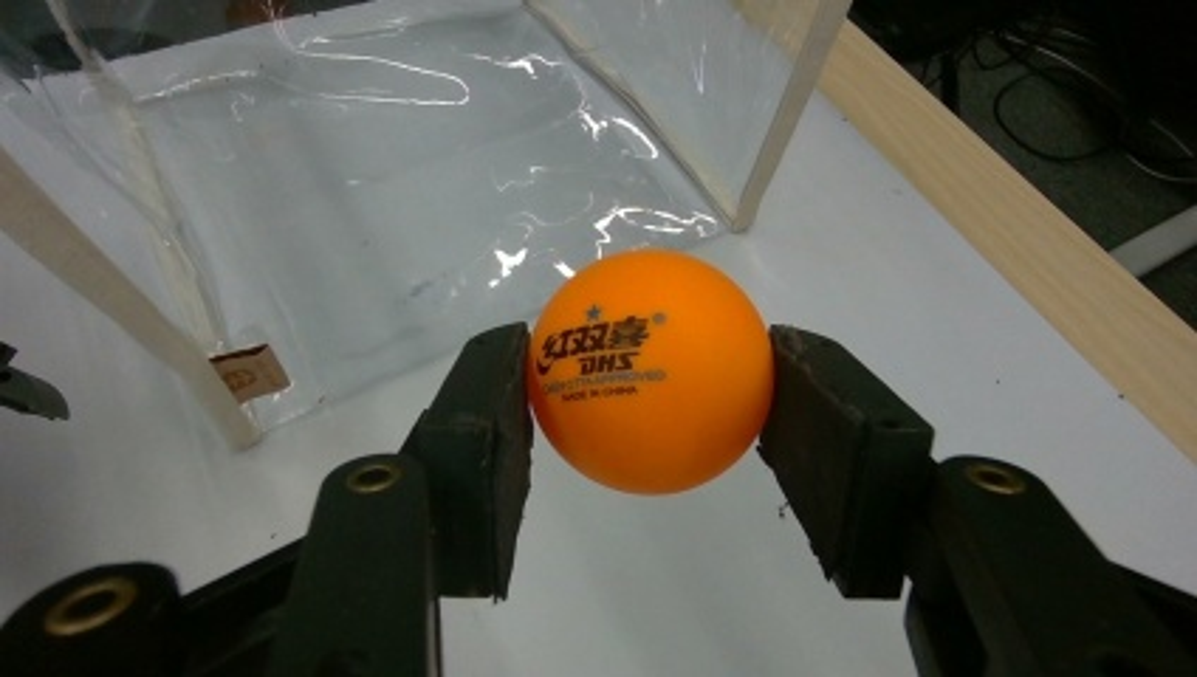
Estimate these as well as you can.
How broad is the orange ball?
31 mm
